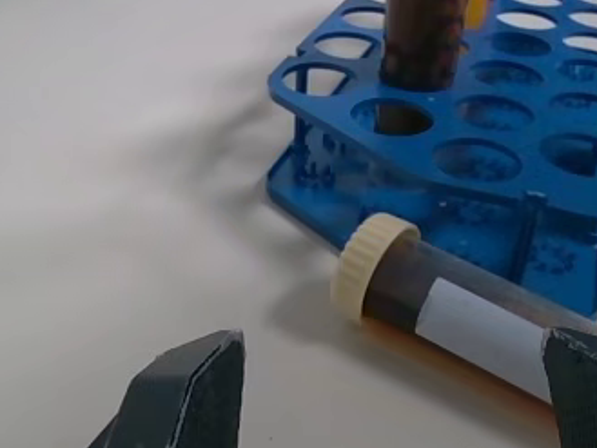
1. How far off is the dark tube near column 512, row 343 from whoever took this picture, in centimetres?
18.5 centimeters
2. Looking at this photo, what's the depth of the spot at column 158, row 173, in centimetres?
29.3 centimeters
3. At what distance from the camera does the spot at column 416, row 354 appear, in centimetres?
21.4 centimeters
4. How far is the spot at column 528, row 214 from me, looking through this camera, in centimetres?
20.9 centimeters
5. What's the range from the camera to the spot at column 445, row 73, in centimetres?
26.0 centimeters
6. How far is it from the dark tube near column 512, row 343 over to the spot at column 318, row 155, in centimetres?
11.4 centimeters
7. What's the distance from my viewpoint to the spot at column 298, row 126, in centimetres?
26.7 centimeters
